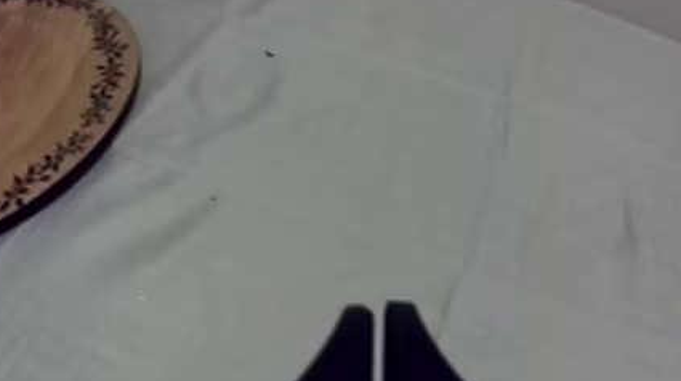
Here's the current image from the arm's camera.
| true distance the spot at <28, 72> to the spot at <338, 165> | 217 mm |
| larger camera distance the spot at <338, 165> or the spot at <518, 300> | the spot at <338, 165> |
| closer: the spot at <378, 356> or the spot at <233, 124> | the spot at <378, 356> |
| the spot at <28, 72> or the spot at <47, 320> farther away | the spot at <28, 72> |
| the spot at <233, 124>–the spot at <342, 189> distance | 81 mm |
